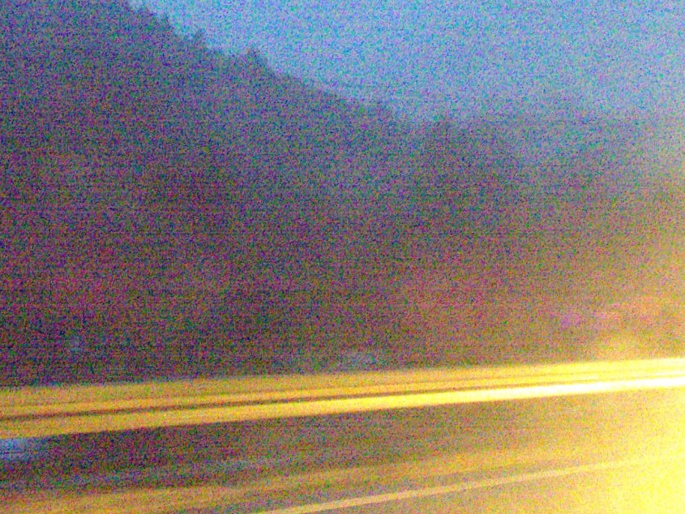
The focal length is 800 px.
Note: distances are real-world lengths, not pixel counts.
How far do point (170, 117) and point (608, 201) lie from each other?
77.1 ft

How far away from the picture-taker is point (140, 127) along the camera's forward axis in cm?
1908

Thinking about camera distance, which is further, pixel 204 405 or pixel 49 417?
pixel 204 405

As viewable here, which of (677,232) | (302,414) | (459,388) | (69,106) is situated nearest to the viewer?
(302,414)

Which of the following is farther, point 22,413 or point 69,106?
point 69,106

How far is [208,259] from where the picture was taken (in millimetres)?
21308

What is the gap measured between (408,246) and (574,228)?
15948 mm

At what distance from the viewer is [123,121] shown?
18322 millimetres

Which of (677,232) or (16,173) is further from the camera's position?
(677,232)

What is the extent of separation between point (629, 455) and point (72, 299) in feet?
45.1

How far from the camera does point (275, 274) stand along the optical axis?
38496 millimetres

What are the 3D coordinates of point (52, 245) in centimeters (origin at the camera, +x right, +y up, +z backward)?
(-731, 29, -1978)

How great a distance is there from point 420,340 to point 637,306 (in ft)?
32.2

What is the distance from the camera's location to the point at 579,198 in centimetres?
3659

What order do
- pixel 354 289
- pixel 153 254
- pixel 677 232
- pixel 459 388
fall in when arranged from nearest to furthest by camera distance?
pixel 459 388, pixel 153 254, pixel 354 289, pixel 677 232

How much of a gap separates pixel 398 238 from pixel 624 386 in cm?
1594

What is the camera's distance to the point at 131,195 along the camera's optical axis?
2082 cm

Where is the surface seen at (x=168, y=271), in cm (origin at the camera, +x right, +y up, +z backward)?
(-425, -32, -1923)

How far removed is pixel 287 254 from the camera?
4038cm

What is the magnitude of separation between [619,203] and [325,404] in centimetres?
3152

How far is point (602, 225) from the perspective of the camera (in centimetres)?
3682

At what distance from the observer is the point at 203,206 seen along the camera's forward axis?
66.2 feet

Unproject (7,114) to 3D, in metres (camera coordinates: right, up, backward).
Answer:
(-7.92, 3.23, -18.64)
